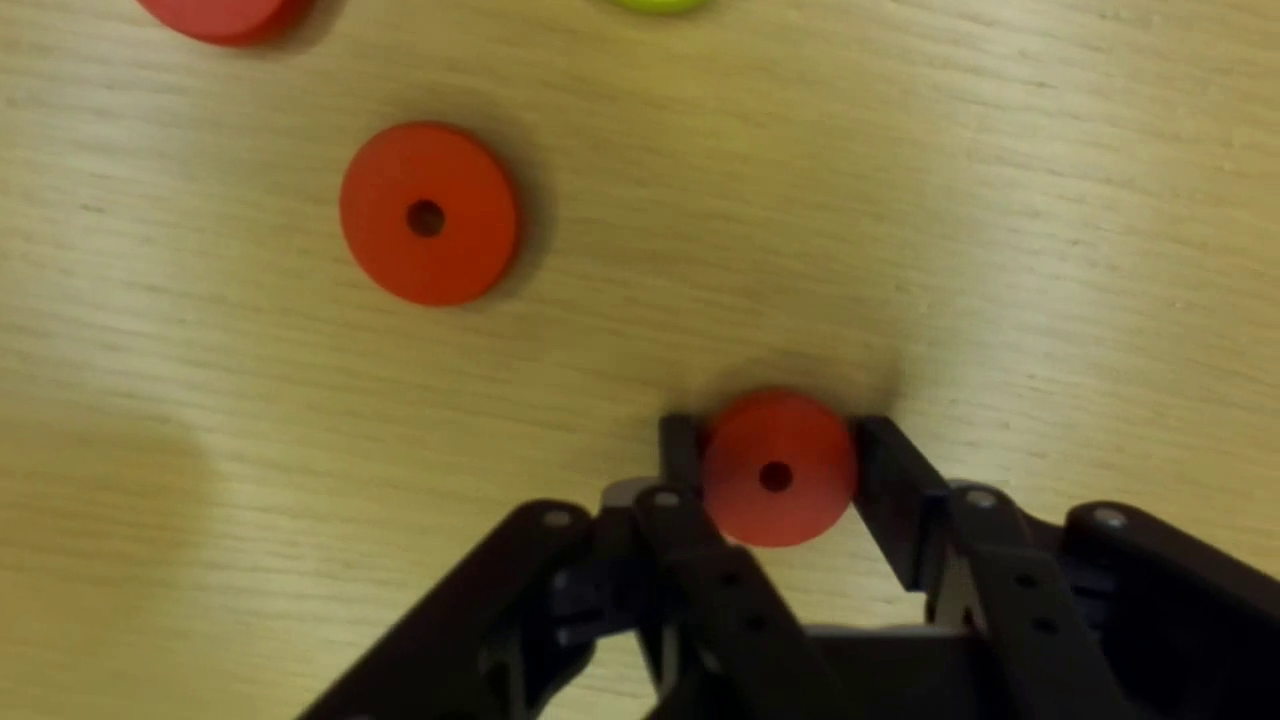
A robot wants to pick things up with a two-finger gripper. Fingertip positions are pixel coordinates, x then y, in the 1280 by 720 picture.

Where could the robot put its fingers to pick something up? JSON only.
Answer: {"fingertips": [[381, 70], [495, 340]]}

